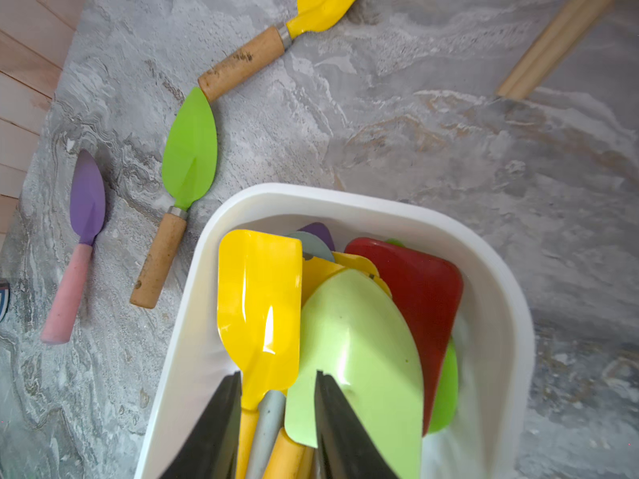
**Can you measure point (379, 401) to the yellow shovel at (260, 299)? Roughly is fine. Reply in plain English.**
The Euclidean distance from point (379, 401) to the yellow shovel at (260, 299) measures 8 centimetres.

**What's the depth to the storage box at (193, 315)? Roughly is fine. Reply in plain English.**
The z-distance from the camera to the storage box at (193, 315) is 16 centimetres.

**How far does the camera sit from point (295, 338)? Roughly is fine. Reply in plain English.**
In camera coordinates, point (295, 338) has a depth of 15 centimetres.

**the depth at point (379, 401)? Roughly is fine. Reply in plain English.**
From where the picture was taken, point (379, 401) is about 14 centimetres away.

